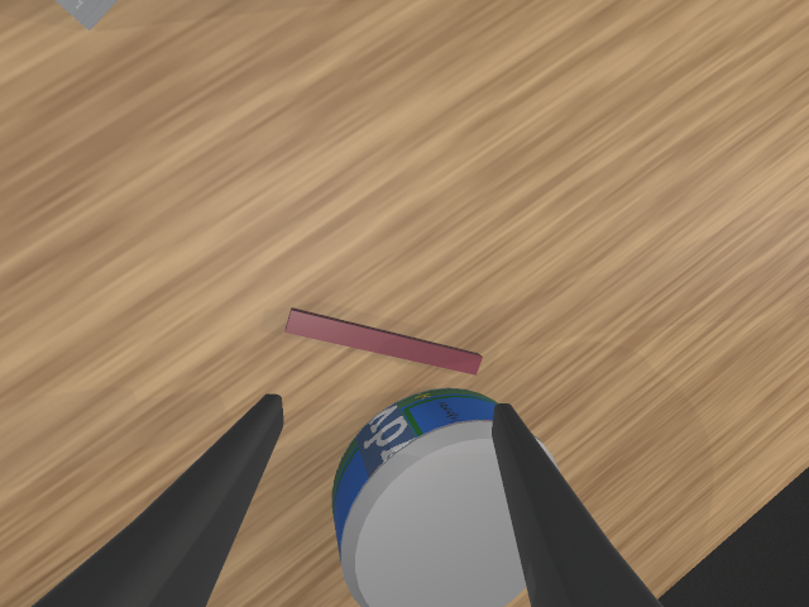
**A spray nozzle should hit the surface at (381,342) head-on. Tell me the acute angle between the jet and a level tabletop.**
about 90 degrees

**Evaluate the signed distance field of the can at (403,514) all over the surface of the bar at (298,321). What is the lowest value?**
about 0.7 centimeters

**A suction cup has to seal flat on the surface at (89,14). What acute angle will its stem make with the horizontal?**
about 0 degrees

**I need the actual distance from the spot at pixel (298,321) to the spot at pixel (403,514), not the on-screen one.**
about 7.2 centimeters

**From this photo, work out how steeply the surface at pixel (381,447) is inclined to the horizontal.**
about 90 degrees

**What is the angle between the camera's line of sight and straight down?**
about 21 degrees

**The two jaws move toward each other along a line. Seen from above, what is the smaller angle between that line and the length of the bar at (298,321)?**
about 17 degrees

